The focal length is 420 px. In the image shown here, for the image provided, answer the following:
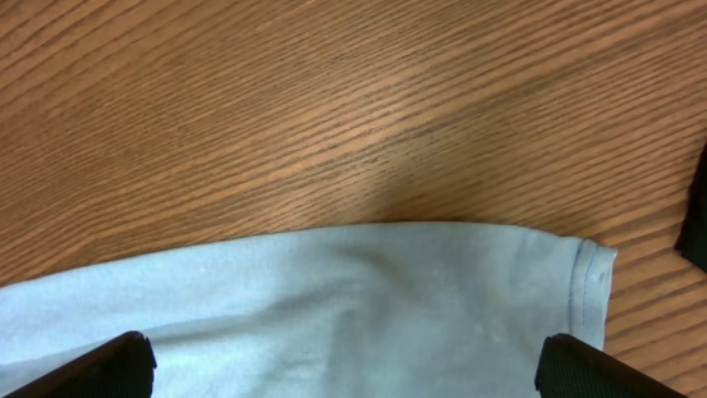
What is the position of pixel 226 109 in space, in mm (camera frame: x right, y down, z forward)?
(-71, -50, 230)

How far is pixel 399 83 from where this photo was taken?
22.0cm

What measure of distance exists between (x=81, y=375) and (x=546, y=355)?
9.4 centimetres

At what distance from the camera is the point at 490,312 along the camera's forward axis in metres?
0.217

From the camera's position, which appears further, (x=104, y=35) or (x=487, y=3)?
(x=104, y=35)

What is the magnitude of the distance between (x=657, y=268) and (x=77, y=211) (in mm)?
321

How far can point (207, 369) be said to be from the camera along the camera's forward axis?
23.3 centimetres

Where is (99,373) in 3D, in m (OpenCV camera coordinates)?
(-0.046, 0.032, 0.074)

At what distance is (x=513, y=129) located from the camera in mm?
214

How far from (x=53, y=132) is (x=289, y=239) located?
0.158 m

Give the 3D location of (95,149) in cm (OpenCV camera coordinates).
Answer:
(-15.2, -2.9, 24.0)

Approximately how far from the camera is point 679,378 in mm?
210

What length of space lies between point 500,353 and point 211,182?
0.182m

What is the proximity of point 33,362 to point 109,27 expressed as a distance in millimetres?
206

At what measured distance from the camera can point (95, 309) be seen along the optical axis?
23.9 centimetres

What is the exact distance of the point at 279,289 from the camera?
0.230 meters

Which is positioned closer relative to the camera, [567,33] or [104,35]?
[567,33]

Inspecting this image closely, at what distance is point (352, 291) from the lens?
0.739 ft

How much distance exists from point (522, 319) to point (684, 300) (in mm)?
79

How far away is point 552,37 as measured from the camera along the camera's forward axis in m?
0.210
